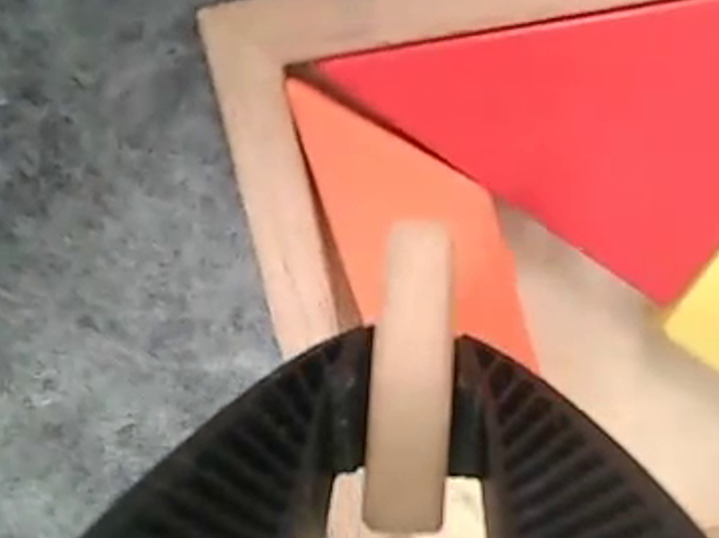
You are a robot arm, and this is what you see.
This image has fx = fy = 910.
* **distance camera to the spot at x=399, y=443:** 12 centimeters.
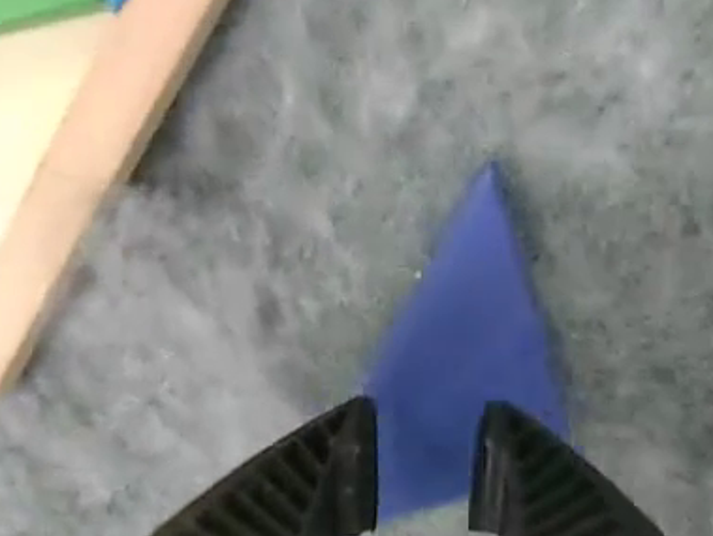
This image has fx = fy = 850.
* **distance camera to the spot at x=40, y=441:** 14 centimeters.
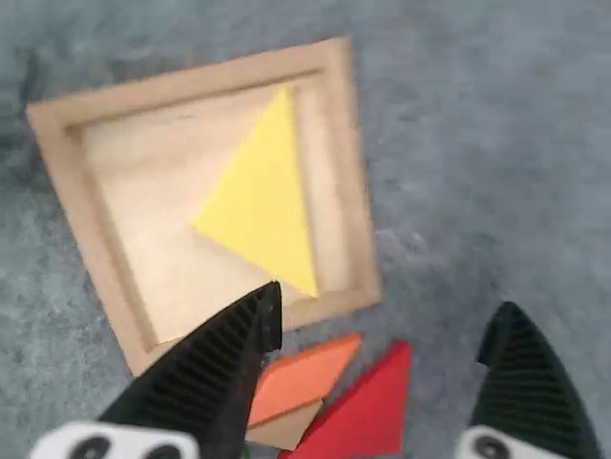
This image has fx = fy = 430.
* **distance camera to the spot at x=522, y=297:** 23 centimeters.
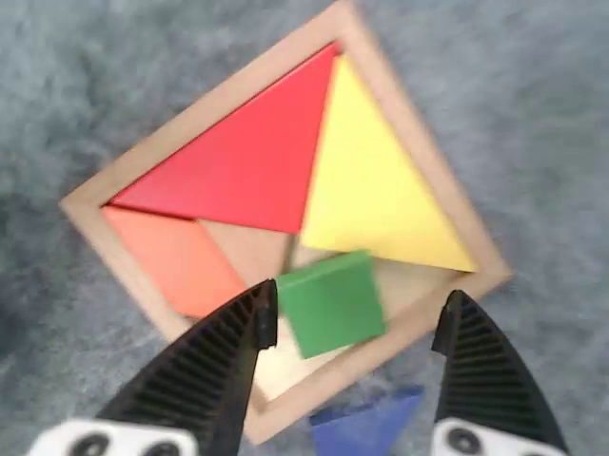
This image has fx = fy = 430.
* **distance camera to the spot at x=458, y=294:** 12 centimeters.
